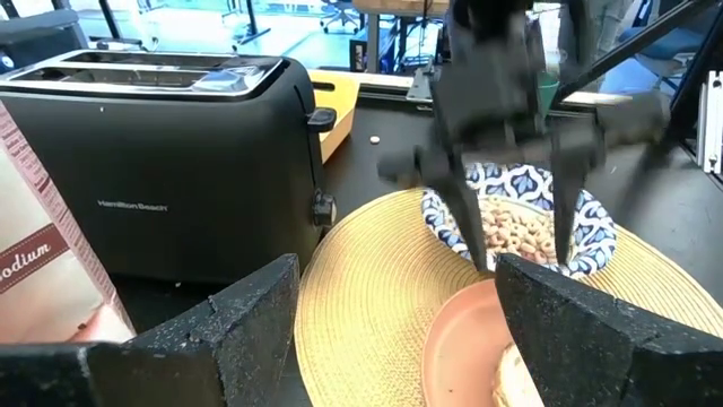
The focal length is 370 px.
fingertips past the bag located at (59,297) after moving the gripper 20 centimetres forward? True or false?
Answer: True
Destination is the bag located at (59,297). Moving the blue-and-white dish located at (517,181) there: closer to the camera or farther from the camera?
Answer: closer
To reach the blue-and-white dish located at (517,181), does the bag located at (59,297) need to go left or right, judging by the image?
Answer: right
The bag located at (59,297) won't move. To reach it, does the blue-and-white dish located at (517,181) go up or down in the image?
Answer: down
